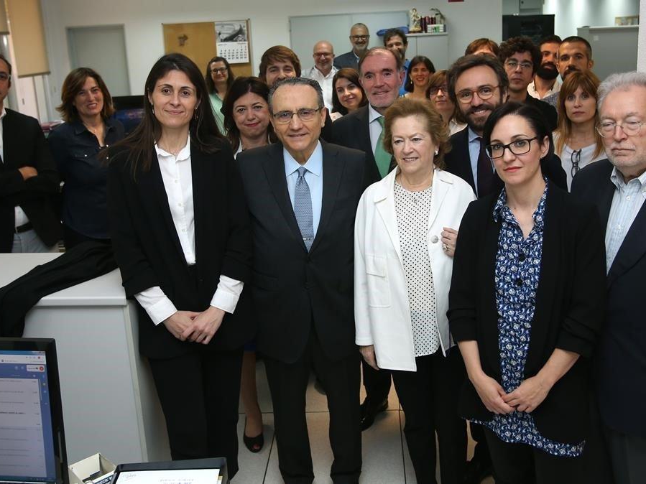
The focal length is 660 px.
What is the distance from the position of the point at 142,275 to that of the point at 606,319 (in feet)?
4.61

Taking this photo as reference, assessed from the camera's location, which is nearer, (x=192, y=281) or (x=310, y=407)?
(x=192, y=281)

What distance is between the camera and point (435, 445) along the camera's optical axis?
248cm

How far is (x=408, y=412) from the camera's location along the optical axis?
2.38 m

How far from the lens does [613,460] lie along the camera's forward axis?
193 centimetres

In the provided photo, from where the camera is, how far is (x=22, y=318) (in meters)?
2.04

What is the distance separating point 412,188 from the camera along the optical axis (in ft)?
7.25

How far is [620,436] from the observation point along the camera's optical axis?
6.19 ft

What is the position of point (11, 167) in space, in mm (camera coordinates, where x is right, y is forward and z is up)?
(-1268, 2737, 303)

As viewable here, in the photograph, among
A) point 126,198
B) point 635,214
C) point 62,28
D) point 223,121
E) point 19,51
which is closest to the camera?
point 635,214

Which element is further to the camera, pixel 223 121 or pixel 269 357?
pixel 223 121

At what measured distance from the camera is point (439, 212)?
2146mm

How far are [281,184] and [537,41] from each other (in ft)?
22.6

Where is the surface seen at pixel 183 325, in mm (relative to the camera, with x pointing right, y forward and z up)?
(-455, 2178, -274)

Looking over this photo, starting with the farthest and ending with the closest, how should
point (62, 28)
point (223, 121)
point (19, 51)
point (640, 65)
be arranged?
point (62, 28)
point (19, 51)
point (223, 121)
point (640, 65)

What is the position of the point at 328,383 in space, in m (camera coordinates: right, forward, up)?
(0.02, 2.43, -0.52)

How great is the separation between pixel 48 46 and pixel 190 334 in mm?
8254

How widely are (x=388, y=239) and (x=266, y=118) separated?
103 centimetres

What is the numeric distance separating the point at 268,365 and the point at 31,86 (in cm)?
747

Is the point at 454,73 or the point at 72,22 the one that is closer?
the point at 454,73

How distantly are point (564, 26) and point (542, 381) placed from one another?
31.0 feet

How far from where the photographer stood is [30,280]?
82.3 inches

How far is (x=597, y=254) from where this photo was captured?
1772mm
